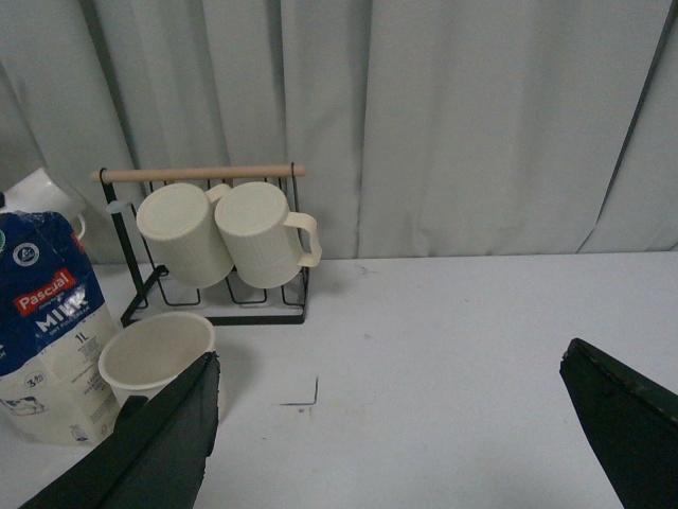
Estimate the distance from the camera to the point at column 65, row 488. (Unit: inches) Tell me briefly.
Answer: 2.4 in or so.
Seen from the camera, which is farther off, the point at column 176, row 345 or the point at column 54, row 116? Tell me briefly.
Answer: It would be the point at column 54, row 116.
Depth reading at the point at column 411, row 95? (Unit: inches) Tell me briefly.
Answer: Looks like 19.2 in.
